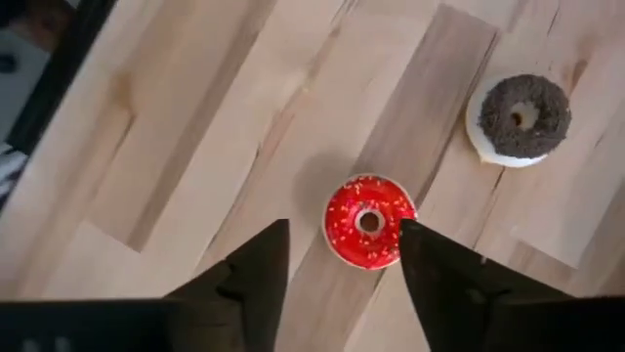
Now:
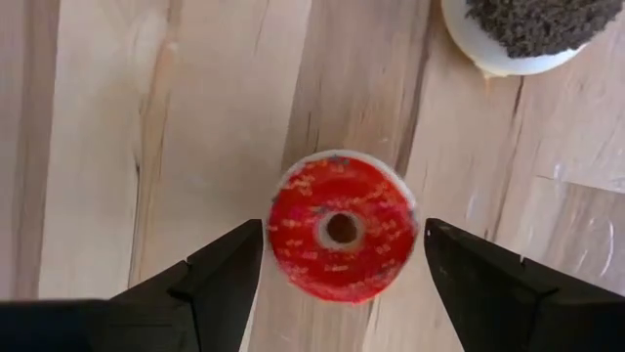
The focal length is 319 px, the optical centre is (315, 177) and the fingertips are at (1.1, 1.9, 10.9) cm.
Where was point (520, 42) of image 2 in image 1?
[502, 146]
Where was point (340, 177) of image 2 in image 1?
[377, 188]
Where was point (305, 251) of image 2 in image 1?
[345, 227]
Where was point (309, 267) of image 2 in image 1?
[345, 237]
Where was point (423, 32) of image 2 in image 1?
[451, 127]
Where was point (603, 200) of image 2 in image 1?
[539, 257]
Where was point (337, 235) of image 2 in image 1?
[365, 226]
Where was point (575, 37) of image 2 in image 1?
[531, 153]
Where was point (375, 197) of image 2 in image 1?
[395, 204]
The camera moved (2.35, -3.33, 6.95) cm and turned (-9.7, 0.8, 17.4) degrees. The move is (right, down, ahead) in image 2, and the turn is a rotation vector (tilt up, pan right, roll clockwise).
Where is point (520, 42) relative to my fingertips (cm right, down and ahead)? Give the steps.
In image 1: (502, 146)
Lens distortion: small
Corrected for the turn = (502, 146) rotated by (9.7, -0.8, -17.4) degrees = (478, 34)
Shift in x = 478 - 520 = -42 px
Pixels from centre = 478 - 315 = 163 px
Depth = (focal length · move right - pixels from centre · move ahead) / shift = (319 · 2.35 - 163 · 6.95) / (-42) = (749.65 - 1132.85) / (-42) = -383.2 / (-42) = 9.1 cm
Right of the camera = (x - centre x) · depth / focal length = (520 - 315) · 9.1 / 319 = 5.8 cm
Down from the camera = (y - centre y) · depth / focal length = (42 - 177) · 9.1 / 319 = -3.9 cm
Offset = (right, down, depth) - fingertips = (5.8, -3.9, 9.1) - (1.1, 1.9, 10.9) = (4.7, -5.8, -1.8) cm
Between the fingers? no
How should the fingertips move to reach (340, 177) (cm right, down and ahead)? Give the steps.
In image 1: (377, 188)
Lens distortion: small
Corrected for the turn = (377, 188) rotated by (9.7, -0.8, -17.4) degrees = (365, 116)
Shift in y = 116 - 177 = -61 px
Pixels from centre = 116 - 177 = -61 px
Depth = (focal length · move down - pixels from centre · move ahead) / shift = (319 · (-3.33) - (-61) · 6.95) / (-61) = (-1062.27 - (-423.95)) / (-61) = -638.32 / (-61) = 10.5 cm
Right of the camera = (x - centre x) · depth / focal length = (340 - 315) · 10.5 / 319 = 0.8 cm
Down from the camera = (y - centre y) · depth / focal length = (177 - 177) · 10.5 / 319 = 0.0 cm
Offset = (right, down, depth) - fingertips = (0.8, 0.0, 10.5) - (1.1, 1.9, 10.9) = (-0.3, -1.9, -0.4) cm
Between the fingers? no
